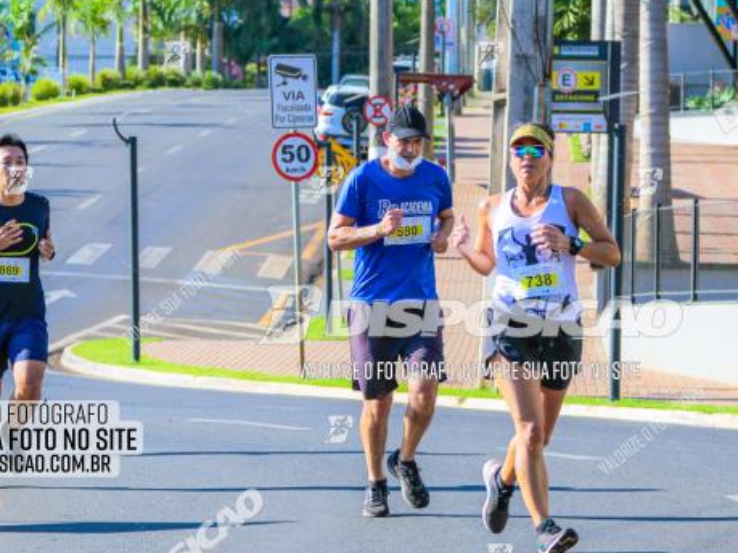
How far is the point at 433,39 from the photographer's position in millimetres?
52511

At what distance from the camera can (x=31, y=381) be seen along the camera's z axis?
1228 centimetres

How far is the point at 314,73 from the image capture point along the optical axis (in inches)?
885

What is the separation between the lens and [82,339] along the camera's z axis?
96.0 feet

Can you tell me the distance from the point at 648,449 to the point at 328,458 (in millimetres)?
2587

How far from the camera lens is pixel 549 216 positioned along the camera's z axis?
32.0 ft

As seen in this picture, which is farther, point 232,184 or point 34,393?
point 232,184

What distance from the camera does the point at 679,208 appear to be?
25.3 meters

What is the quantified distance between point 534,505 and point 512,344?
784 millimetres

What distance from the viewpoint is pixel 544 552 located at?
384 inches

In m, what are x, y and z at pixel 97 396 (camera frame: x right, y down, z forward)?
(-2.83, 1.25, 21.56)

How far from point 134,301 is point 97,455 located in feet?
42.3

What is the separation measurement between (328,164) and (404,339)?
2895 centimetres

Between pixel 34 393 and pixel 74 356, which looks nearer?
pixel 34 393

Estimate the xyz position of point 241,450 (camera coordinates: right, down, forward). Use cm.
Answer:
(-94, 129, 1525)

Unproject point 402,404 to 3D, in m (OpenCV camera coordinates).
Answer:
(0.32, 1.23, 19.72)

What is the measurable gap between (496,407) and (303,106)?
397 centimetres

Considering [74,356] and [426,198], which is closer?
[426,198]

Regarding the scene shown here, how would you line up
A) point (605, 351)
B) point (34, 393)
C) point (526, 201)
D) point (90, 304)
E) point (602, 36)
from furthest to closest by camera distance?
point (602, 36), point (90, 304), point (605, 351), point (34, 393), point (526, 201)

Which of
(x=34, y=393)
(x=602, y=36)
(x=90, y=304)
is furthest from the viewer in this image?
(x=602, y=36)

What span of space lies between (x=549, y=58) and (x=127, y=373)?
724 cm

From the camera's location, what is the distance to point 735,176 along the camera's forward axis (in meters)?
48.5

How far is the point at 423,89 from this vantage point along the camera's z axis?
164 feet
